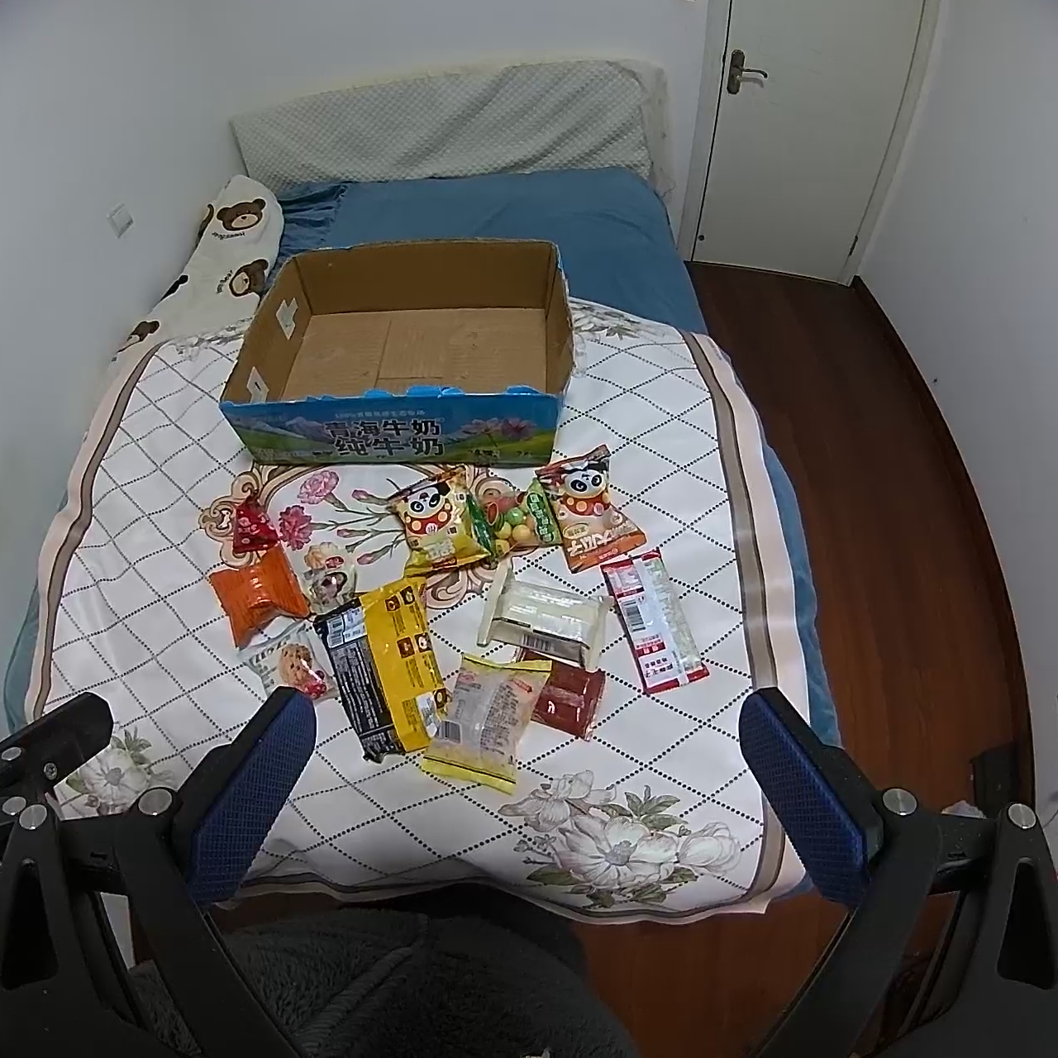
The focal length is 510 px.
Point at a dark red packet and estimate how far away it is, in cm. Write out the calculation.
Pixel: (573, 699)
Opposite edges: (559, 729), (579, 667)
Span in pixels = √((579 - 559)² + (729 - 667)²) = 65 px
Physical span ≈ 5.9 cm
Distance from the camera = focal length · physical span / span in pixels = 510 · 5.9 / 65 = 46.3 cm
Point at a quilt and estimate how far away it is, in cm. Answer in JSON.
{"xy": [143, 495], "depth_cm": 50.8}
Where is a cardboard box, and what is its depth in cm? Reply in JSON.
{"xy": [407, 429], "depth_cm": 48.3}
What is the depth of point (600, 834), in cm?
35.4
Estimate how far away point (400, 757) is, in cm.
41.6
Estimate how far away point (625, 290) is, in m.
1.128
